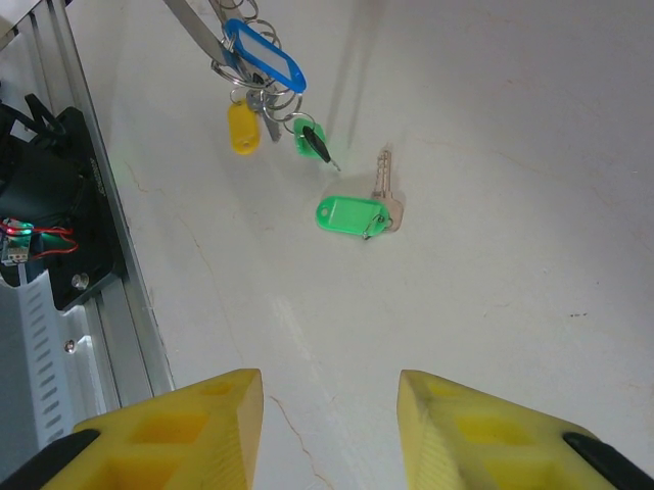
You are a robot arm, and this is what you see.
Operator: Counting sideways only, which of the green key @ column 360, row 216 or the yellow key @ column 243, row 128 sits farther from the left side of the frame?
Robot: the green key
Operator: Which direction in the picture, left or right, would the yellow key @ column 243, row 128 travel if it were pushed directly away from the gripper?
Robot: left
